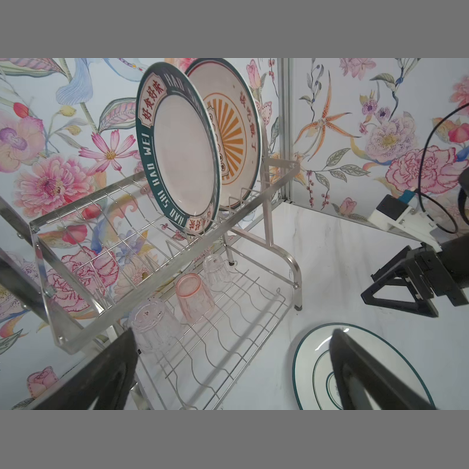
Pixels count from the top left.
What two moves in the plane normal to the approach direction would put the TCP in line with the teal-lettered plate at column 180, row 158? Left by 3.0 inches, up by 1.7 inches.
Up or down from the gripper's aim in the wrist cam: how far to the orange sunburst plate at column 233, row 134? Up by 2.9 inches.
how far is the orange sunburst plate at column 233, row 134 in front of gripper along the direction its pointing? 9.9 inches.
